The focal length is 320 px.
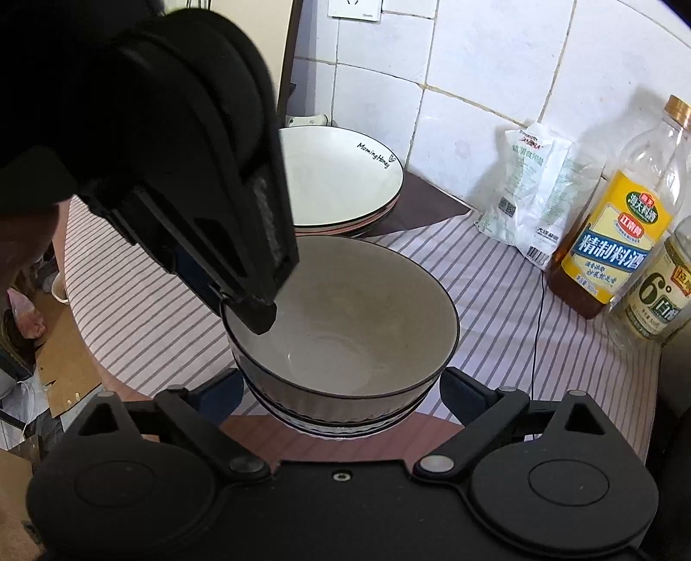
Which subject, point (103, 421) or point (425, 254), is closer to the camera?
point (103, 421)

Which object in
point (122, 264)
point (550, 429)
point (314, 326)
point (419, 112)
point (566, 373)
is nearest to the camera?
point (550, 429)

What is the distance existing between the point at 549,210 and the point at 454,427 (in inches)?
9.39

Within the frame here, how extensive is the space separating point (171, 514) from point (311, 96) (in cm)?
53.9

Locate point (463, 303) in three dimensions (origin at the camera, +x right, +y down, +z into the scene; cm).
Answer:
(10.9, 0.4, 27.5)

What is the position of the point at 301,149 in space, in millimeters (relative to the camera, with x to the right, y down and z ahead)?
(-49, -181, 359)

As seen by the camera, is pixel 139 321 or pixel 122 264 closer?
pixel 139 321

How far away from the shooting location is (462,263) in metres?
0.304

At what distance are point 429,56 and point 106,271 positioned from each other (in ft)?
1.418

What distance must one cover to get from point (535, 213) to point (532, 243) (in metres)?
0.032

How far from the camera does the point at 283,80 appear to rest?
0.389 m

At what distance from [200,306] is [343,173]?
0.213 m

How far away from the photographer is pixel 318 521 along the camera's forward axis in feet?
0.143

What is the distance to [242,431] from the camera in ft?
0.638

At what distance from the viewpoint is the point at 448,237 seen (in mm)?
327

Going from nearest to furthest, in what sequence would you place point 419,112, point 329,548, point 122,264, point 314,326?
point 329,548, point 314,326, point 122,264, point 419,112

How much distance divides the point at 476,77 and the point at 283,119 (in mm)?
293

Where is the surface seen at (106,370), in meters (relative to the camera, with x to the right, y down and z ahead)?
(-0.194, 0.059, 0.207)

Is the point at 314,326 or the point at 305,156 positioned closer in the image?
the point at 314,326

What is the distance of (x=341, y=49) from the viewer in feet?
1.142

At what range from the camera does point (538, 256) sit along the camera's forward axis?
0.299m

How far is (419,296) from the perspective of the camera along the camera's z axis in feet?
0.491

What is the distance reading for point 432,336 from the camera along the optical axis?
0.137 meters
